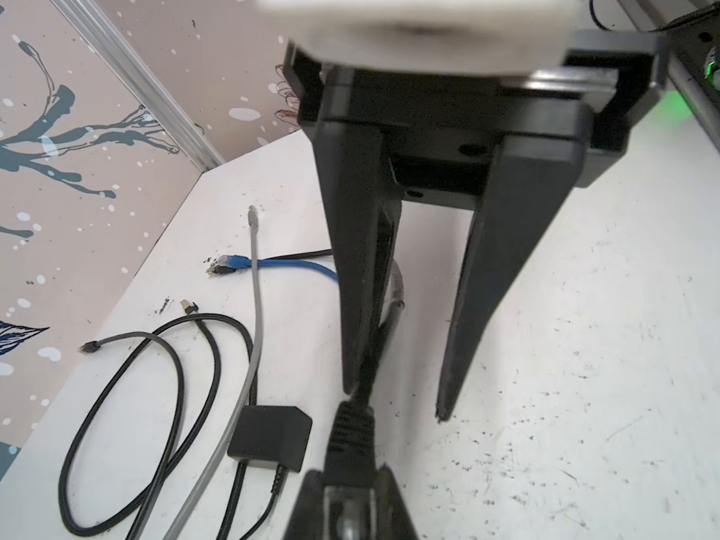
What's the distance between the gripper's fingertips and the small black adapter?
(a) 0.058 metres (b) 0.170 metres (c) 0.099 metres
(b)
